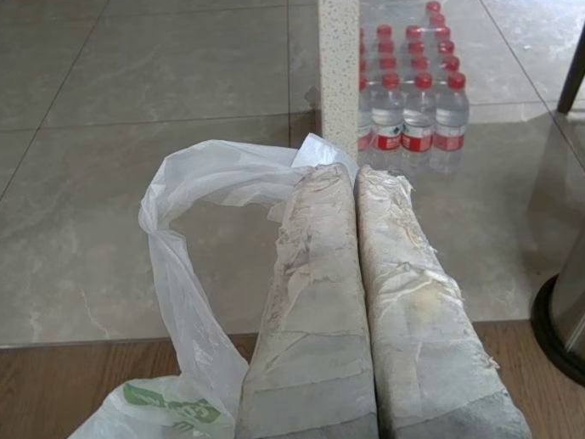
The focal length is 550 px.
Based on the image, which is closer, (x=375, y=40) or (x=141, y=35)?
(x=375, y=40)

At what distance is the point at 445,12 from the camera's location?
1665 mm

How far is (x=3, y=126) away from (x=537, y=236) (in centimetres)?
123.1

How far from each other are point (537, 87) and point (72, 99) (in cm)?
117.1

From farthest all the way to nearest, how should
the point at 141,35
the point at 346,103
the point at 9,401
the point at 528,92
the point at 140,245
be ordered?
the point at 141,35 → the point at 528,92 → the point at 140,245 → the point at 9,401 → the point at 346,103

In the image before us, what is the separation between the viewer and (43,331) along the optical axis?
0.911 m

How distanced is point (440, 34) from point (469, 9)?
63.7 cm

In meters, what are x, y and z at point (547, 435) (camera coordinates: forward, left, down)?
(0.743, -0.347, 0.295)

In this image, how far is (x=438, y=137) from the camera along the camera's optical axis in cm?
107.0

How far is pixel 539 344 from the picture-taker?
83.7 centimetres

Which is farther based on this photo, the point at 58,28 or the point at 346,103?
the point at 58,28

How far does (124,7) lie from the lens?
1.811 m

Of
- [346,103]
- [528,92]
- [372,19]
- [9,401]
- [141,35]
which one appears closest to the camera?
[346,103]

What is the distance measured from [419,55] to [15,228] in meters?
0.861

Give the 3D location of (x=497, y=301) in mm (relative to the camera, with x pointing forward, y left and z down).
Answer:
(899, -335, 136)

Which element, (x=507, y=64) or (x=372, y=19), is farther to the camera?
(x=507, y=64)

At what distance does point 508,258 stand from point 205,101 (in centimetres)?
81.1

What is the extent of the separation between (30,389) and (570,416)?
0.789 metres

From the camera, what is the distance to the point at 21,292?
38.19 inches

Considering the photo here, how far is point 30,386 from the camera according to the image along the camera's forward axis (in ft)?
2.756

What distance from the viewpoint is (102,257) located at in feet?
3.348

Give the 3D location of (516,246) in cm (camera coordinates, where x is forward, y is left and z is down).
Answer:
(98.1, -40.1, 4.9)

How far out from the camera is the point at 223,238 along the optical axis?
3.412 feet
